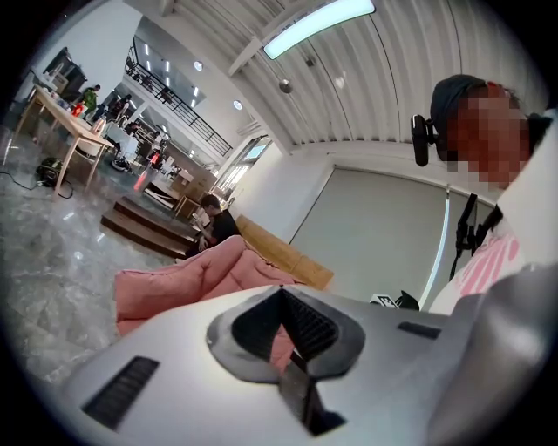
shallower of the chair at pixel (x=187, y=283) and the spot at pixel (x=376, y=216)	chair at pixel (x=187, y=283)
